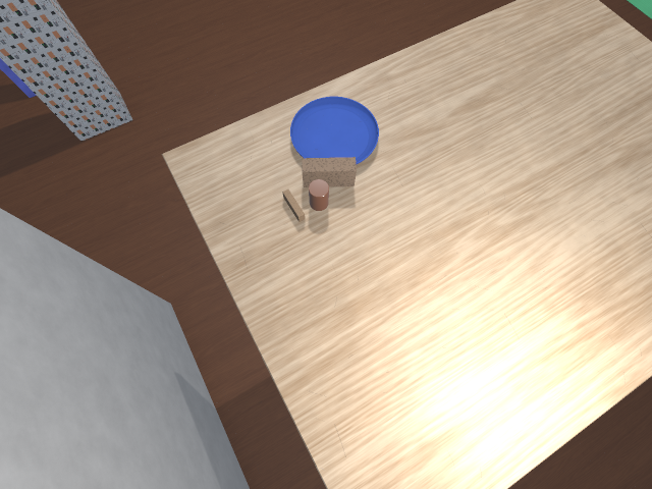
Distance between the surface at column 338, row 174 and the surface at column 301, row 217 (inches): 4.5
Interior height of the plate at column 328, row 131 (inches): 0.6
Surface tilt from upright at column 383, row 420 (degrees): 90
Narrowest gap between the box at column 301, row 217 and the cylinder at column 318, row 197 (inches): 1.0
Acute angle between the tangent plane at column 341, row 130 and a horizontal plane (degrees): 0
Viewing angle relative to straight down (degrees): 22
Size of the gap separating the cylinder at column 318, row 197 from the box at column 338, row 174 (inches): 0.6
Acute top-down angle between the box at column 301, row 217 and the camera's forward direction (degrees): 32
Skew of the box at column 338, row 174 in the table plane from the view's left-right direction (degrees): 2
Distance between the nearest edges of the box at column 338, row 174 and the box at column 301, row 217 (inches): 1.3
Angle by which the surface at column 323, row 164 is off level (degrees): 0
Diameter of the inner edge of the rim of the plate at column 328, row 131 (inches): 7.6
